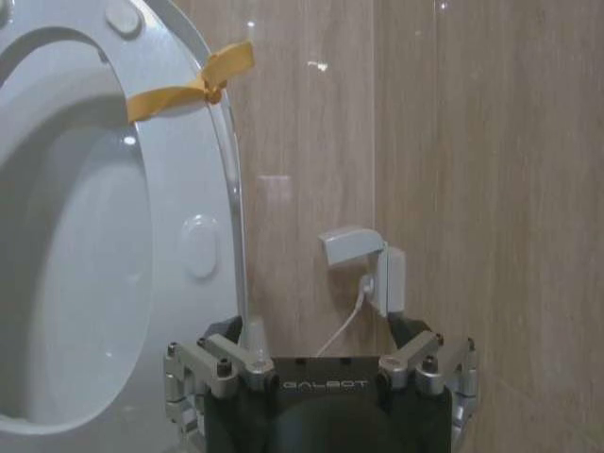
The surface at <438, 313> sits 468 millimetres from the camera.
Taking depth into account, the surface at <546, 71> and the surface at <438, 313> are 279 millimetres apart.
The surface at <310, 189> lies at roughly 638 millimetres from the camera.
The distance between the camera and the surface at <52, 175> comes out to 363 millimetres.
